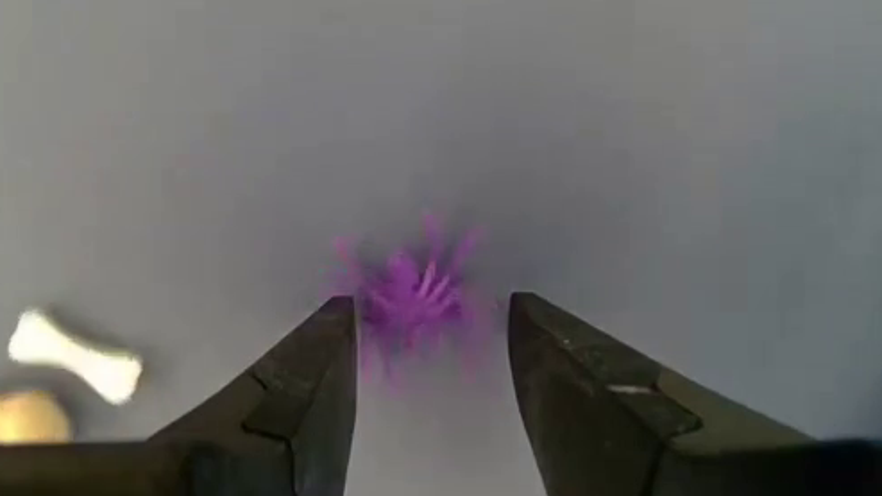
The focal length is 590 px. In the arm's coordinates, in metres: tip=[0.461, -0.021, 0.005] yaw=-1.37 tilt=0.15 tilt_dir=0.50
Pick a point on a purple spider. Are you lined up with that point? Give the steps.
Purple spider: at (414, 298)
Where the gripper would land: (433, 321)
Error right in the image: about -0.004 m
Error up in the image: about 0.005 m
Image right, in the arm's axes = (cos(yaw), sin(yaw)) = (cos(-1.37), sin(-1.37)) = (0.199, -0.980)
Image up, in the arm's axes = (-sin(yaw), cos(yaw)) = (0.980, 0.199)
Move = error right * image right + error up * image up = -0.004 * (0.199, -0.980) + 0.005 * (0.980, 0.199) = (0.004, 0.005) m
New position = tip + move = (0.461, -0.021) + (0.004, 0.005) = (0.465, -0.016) m
Distance to move = sqrt(0.004^2 + 0.005^2) = 0.006 m
Lined up (within 0.02 m)? 0.006 < 0.02, so yes
